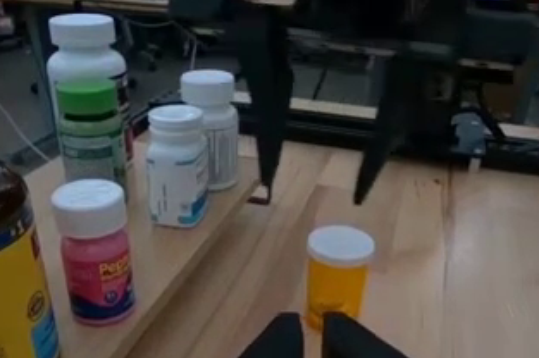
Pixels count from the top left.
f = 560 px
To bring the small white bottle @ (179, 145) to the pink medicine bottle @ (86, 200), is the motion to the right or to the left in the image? left
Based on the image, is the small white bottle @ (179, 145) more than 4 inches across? no
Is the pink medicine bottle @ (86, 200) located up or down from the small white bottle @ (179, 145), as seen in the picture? down
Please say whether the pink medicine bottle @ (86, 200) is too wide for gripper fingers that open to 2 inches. no
